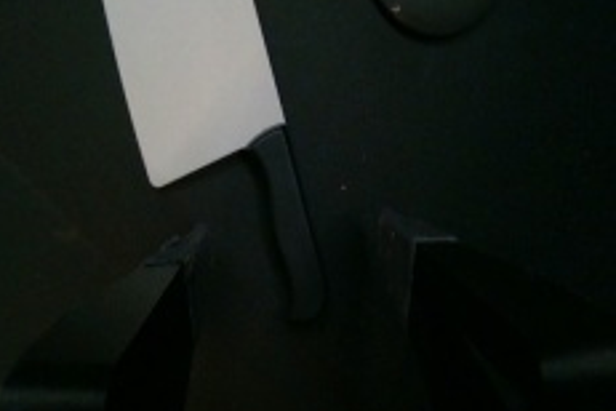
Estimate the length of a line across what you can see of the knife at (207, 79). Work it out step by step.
Real span: about 5.3 cm
Edges: (129, 101), (268, 63)
Apparent span = sqrt((268 - 129)^2 + (101 - 63)^2) = 144 px
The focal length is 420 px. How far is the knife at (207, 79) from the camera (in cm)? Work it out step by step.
Depth = focal length * real span / apparent span = 420 * 5.3 / 144 = 15.5 cm
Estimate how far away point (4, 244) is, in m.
0.160
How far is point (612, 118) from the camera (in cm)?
15.7
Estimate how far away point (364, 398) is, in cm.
16.0
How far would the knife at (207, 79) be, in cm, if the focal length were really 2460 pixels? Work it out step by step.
Depth = focal length * real span / apparent span = 2460 * 5.3 / 144 = 90.5 cm
